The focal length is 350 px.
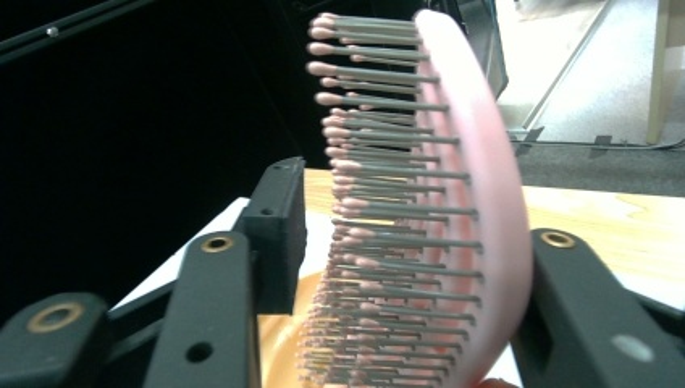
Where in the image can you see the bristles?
[380,210]

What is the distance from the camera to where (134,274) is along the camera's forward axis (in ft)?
3.447

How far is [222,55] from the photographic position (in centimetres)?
109.9

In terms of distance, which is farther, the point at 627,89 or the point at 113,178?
the point at 627,89

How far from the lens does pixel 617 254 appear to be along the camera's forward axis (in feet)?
0.809

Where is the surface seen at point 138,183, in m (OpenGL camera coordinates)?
(-0.596, 0.030, -1.021)

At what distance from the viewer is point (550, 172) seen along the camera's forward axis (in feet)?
4.382

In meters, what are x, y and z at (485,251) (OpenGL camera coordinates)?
(0.026, -0.010, -0.063)

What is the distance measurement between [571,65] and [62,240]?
2374mm

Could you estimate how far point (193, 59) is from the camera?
1.043 metres

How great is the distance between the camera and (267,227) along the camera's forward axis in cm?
8.2

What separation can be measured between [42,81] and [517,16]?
10.452ft

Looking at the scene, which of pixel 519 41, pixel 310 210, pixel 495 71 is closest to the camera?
pixel 310 210

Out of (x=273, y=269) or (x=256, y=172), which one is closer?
(x=273, y=269)

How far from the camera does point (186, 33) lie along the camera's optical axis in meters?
1.017

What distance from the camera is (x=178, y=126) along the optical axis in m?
1.057

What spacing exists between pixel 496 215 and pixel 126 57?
1124mm

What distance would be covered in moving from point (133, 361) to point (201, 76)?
3.754 feet
